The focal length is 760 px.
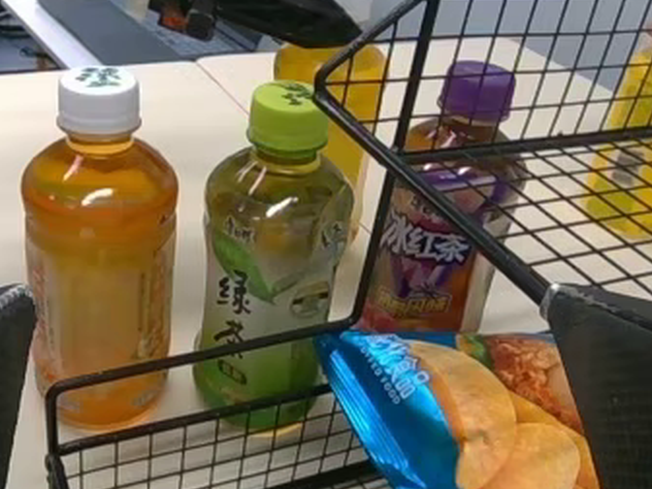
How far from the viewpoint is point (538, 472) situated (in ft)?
0.776

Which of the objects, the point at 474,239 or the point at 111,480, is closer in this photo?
the point at 474,239

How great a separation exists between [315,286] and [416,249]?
6.3 centimetres

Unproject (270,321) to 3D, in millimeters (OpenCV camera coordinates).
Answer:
(-22, 31, 300)

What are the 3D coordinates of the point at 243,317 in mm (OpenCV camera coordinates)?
(-33, 29, 302)

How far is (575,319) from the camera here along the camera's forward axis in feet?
0.333

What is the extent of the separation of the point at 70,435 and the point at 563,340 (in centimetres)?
26.7

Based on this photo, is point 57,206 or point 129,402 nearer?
point 57,206

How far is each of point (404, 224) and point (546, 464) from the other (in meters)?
0.133

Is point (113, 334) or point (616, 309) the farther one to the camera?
point (113, 334)

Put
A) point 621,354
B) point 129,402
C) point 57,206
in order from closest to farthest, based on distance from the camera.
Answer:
point 621,354
point 57,206
point 129,402

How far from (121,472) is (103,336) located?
2.31 inches

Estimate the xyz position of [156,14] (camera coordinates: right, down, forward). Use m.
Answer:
(-0.082, -0.110, 0.356)

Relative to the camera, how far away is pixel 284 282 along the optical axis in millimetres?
292

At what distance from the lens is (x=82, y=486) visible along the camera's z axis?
28.6 cm

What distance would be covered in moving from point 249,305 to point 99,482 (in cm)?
9.6

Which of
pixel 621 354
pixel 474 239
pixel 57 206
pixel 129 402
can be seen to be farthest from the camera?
pixel 129 402

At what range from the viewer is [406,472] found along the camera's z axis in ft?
0.833

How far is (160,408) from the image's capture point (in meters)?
0.342

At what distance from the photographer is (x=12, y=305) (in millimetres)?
88

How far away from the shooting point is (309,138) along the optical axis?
27.8 centimetres

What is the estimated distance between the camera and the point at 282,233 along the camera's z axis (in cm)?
28.5

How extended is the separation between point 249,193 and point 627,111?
322 millimetres
